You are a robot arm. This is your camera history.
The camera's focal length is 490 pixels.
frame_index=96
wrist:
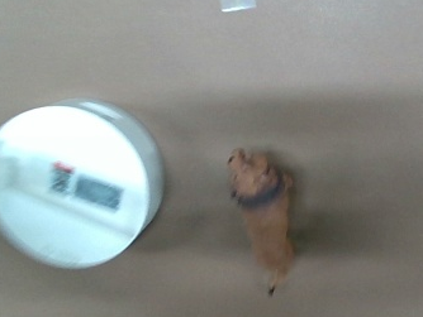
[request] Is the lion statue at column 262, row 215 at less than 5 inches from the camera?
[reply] No.
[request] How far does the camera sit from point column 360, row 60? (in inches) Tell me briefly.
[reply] Estimated at 12.9 inches.
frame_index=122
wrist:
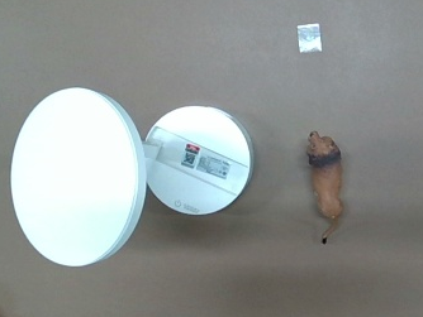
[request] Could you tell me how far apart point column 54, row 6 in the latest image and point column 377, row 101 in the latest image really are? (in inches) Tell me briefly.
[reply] Straight line: 14.9 inches.
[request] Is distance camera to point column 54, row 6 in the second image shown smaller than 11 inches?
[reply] No.
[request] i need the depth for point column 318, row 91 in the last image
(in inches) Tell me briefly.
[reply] Roughly 20.9 inches.
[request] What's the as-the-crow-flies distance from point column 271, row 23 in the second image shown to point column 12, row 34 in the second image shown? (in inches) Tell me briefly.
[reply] Approximately 11.7 inches.
